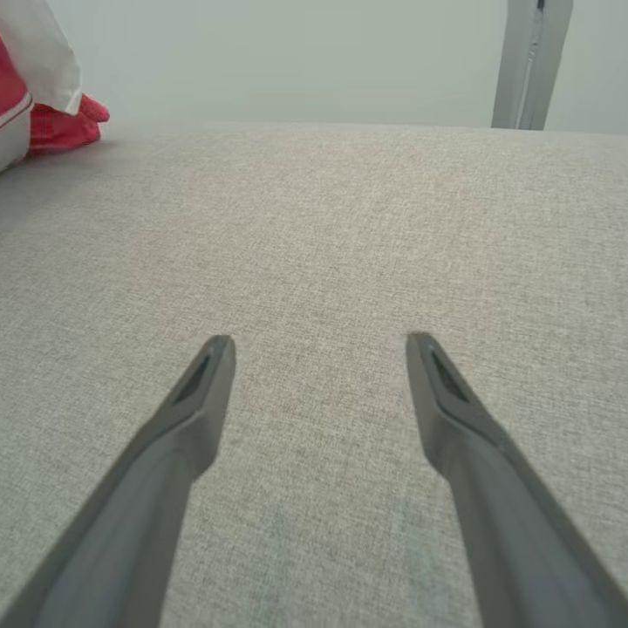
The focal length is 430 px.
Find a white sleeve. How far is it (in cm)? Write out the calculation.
Position in the image: (36, 64)
Opposite edges: (14, 65), (66, 37)
Apparent size = √((66 − 14)² + (65 − 37)²) = 59 px
Real size ≈ 4.7 cm
Depth = focal length × real size / apparent size = 430 × 4.7 / 59 = 34.3 cm
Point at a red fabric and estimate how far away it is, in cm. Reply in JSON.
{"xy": [63, 132], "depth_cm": 42.5}
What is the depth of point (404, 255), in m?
0.241
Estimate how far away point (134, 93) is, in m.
0.825
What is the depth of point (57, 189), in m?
0.374
